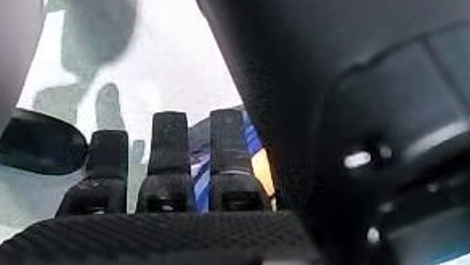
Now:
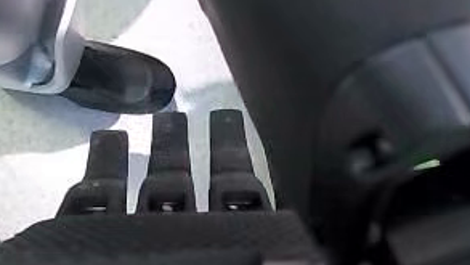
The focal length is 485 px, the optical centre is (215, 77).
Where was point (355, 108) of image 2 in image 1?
on the gripper
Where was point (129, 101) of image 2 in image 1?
[47, 170]
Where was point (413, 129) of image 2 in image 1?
on the gripper
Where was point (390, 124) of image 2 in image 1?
on the gripper
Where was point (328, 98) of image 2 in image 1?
on the gripper
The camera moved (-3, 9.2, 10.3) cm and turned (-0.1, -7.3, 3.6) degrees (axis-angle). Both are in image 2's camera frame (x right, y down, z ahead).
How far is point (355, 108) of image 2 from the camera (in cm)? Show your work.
In image 1: it moves with the camera, so can't triangulate
Estimated depth: about 5.5 cm
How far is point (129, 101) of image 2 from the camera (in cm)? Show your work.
In image 1: (47, 170)
Lens distortion: small
Corrected for the turn = (47, 170) rotated by (0.1, 7.3, -3.6) degrees = (119, 174)
Shift in y = 174 - 101 = 73 px
Pixels from centre = 174 - 77 = 97 px
Depth = (focal length * move down - pixels from centre * move ahead) / shift = (485 * 9.2 - 97 * 10.3) / 73 = (4462 - 999.1) / 73 = 3462.9 / 73 = 47.4 cm
